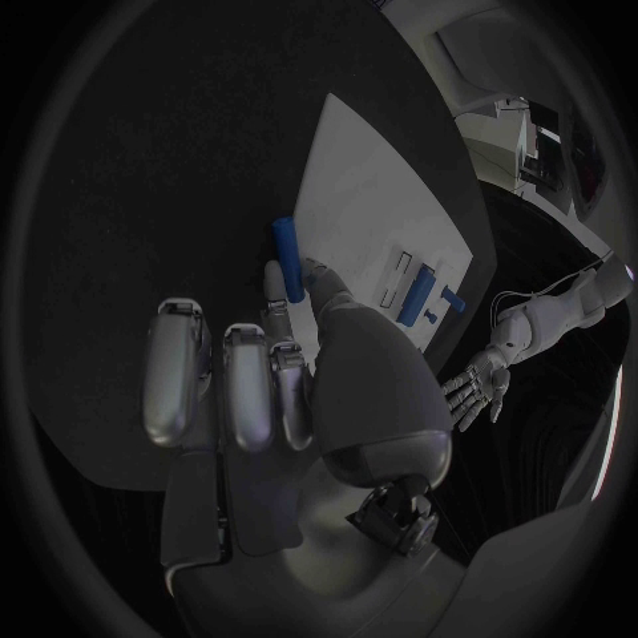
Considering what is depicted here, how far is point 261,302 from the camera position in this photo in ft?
0.453

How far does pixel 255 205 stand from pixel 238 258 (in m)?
0.031

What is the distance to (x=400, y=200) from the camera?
0.477 ft

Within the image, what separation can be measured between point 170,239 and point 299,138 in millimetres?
97

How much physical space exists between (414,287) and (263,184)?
0.181m

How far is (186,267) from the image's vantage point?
0.100 m

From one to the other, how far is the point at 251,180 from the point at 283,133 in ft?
0.103

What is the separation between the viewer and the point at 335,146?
102 millimetres

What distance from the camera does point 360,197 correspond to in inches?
5.05

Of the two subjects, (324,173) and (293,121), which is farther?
(324,173)

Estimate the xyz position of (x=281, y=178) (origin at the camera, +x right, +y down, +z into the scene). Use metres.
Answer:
(-0.022, -0.073, 0.101)

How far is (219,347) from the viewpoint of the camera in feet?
0.461

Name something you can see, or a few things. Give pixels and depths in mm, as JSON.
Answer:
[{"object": "blue bar", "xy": [287, 245], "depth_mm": 113}, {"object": "board", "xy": [386, 174], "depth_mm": 127}]

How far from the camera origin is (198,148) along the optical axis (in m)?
0.071

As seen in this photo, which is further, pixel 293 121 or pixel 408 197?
pixel 408 197

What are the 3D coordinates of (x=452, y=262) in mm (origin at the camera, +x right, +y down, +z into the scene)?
(237, -77, 248)

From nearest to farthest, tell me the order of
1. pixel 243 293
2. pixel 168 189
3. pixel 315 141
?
pixel 168 189, pixel 315 141, pixel 243 293

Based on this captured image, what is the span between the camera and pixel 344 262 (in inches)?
5.97
